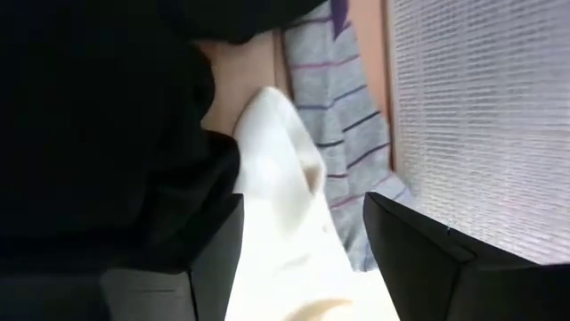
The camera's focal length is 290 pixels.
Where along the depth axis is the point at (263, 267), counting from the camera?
0.152 metres
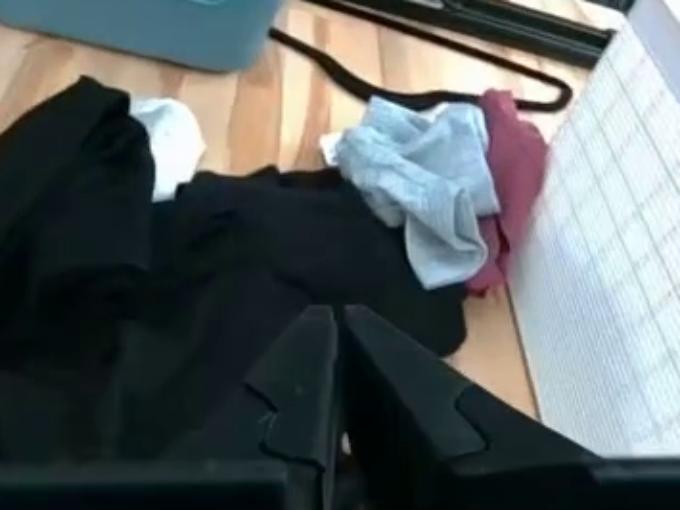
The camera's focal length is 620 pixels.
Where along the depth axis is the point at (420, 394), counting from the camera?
0.074 metres
